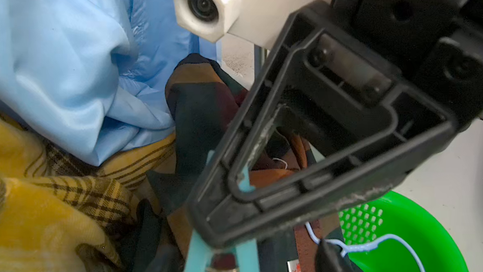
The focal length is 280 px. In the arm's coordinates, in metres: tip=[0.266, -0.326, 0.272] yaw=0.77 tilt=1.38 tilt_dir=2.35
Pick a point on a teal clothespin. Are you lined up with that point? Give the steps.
Teal clothespin: pixel (202, 253)
Spot straight below the gripper: (249, 257)
Offset right in the picture: about -0.013 m
Offset up in the picture: about -0.005 m
Picture right, in the arm's axes = (cos(yaw), sin(yaw)) = (cos(0.77), sin(0.77)) = (0.718, 0.696)
Picture up, in the arm's axes = (-sin(yaw), cos(yaw)) = (-0.696, 0.718)
Move = offset right * picture right + offset up * picture up = -0.013 * (0.718, 0.696) + (-0.005) * (-0.696, 0.718) = (-0.006, -0.013) m
Target = tip + move = (0.266, -0.326) + (-0.006, -0.013) = (0.260, -0.339) m
Length of the move = sqrt((-0.006)^2 + (-0.013)^2) = 0.014 m
Lined up (within 0.02 m)? 0.014 < 0.02, so yes
